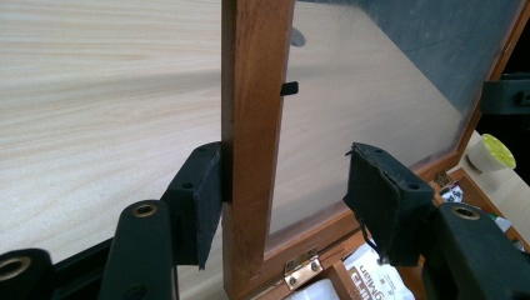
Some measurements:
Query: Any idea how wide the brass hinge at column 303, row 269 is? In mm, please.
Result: 12 millimetres.
